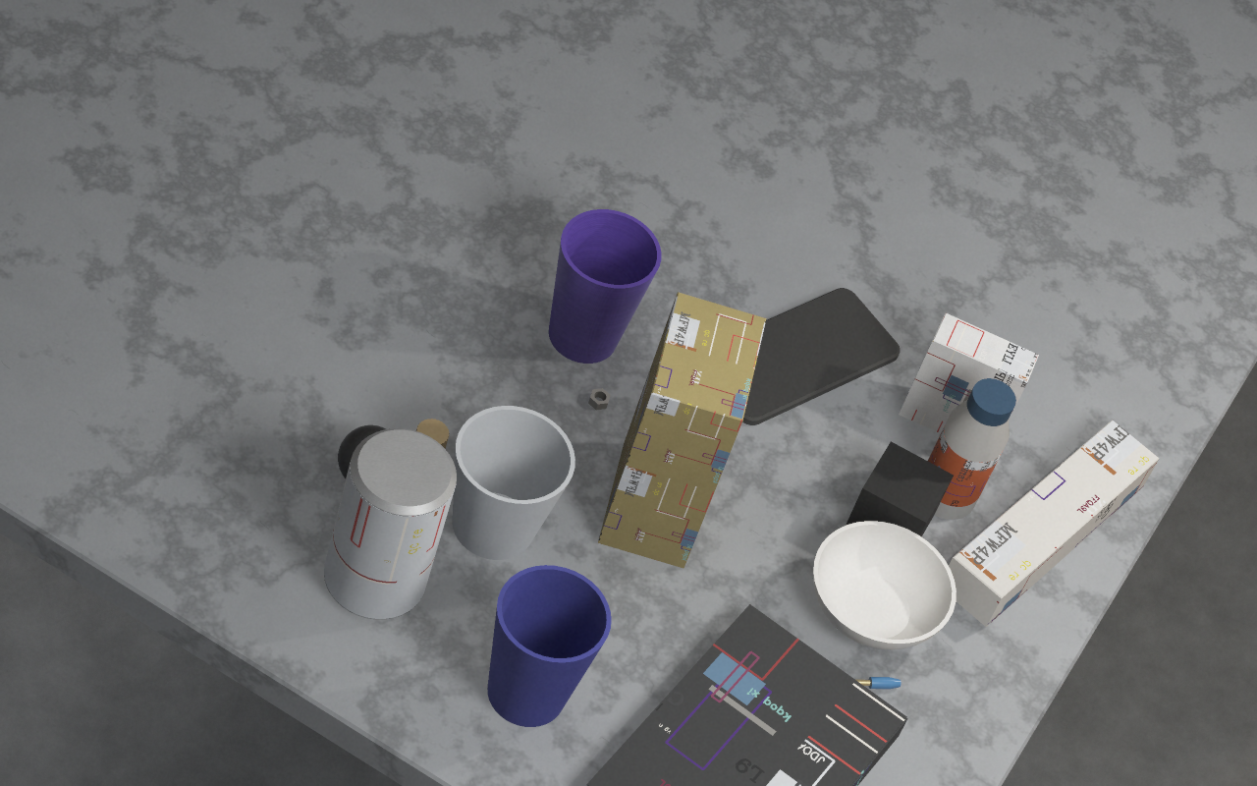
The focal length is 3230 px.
> Depth of the spot at pixel (76, 258) from the viewer (feet)?
7.1 ft
> What depth would a depth sensor at the camera report for the block located at (901, 491) (feet)?
7.0 ft
> quick q: the box located at (1050, 522) under 9.3 ft from the cam?
yes
> Taking depth into account, what's the distance between the box located at (1050, 522) and the cup located at (600, 282) (feet)?
1.1 ft
> Need depth of the phone located at (815, 353) from the camera. [feet]
7.4 ft
> Please compute the straight-line distance between the block located at (901, 491) and the phone located at (815, 353). [feet]
0.5 ft
